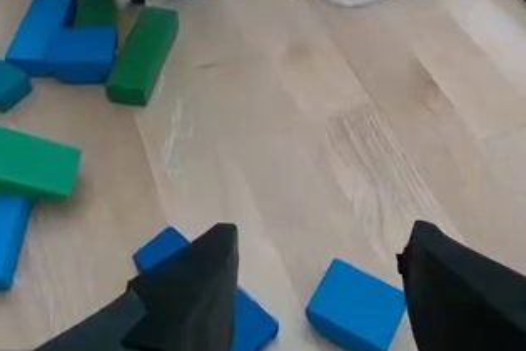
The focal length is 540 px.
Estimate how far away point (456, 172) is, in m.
0.308
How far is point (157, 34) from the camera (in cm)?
34.6
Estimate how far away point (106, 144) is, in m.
0.306
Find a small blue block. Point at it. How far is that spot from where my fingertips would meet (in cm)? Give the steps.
Where the fingertips would meet: pixel (327, 243), depth ≈ 10.9 cm
Small blue block: pixel (356, 308), depth ≈ 23.6 cm
Ahead = object depth - fingertip depth = 23.6 - 10.9 = 12.7 cm
Right of the fingertips ≈ 2.5 cm
Down from the fingertips ≈ 5.0 cm
Straight-line distance = √(ahead² + right² + down²) = √(12.7² + 2.5² + 5.0²) = 13.9 cm
